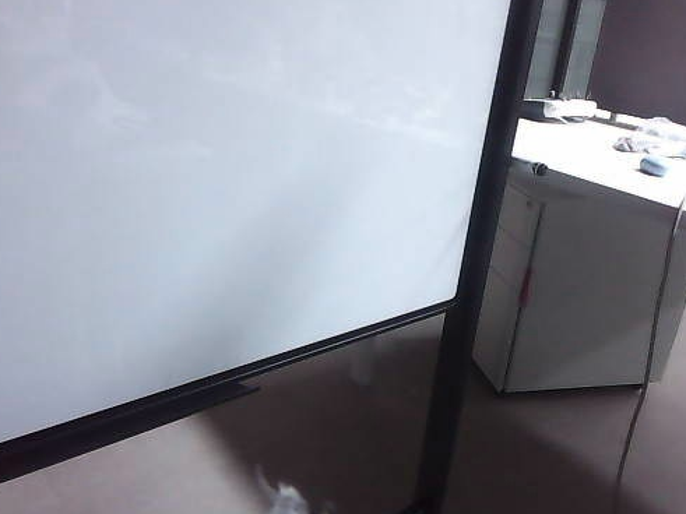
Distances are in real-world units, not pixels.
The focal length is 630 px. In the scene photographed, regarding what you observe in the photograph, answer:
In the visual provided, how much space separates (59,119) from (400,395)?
57.23 inches

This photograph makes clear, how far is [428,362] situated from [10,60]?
1.663 m

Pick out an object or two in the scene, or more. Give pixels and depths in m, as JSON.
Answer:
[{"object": "drawer cabinet", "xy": [570, 289], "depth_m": 1.690}, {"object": "white table", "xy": [639, 176], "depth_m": 1.114}]

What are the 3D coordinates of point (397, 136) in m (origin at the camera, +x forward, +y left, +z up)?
(0.612, -0.053, 0.116)

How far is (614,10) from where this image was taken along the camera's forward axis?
5.625 ft

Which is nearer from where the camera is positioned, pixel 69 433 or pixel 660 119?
pixel 69 433

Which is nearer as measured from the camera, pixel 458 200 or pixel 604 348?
pixel 458 200

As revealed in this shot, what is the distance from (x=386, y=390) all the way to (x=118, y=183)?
1415 mm

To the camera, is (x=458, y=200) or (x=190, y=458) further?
(x=190, y=458)

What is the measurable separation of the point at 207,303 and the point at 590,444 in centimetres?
139.4

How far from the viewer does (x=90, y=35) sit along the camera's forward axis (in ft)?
1.344

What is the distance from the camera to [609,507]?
1.408 m

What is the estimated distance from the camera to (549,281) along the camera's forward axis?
1.662 m

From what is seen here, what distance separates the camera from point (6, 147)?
0.400 m

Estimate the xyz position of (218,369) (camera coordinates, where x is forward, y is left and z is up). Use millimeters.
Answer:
(563, 110, -100)

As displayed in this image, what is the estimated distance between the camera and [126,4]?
41.8 centimetres

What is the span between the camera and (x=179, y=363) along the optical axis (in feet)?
1.753

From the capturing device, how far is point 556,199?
61.69 inches
